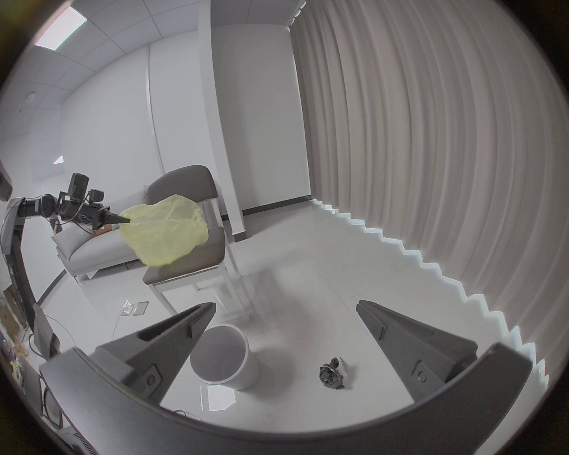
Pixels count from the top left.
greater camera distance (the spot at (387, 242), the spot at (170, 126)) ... spot at (170, 126)
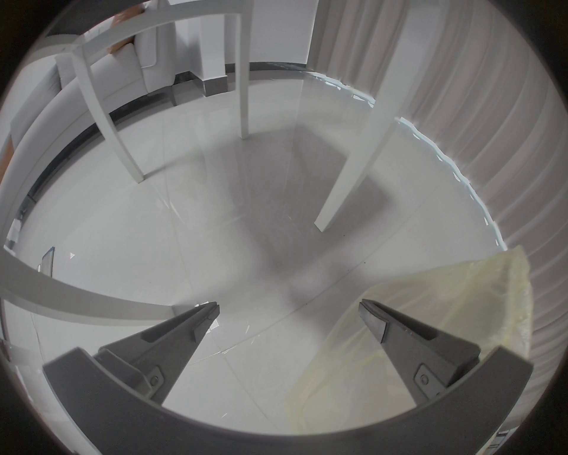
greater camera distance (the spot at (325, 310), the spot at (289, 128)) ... spot at (289, 128)
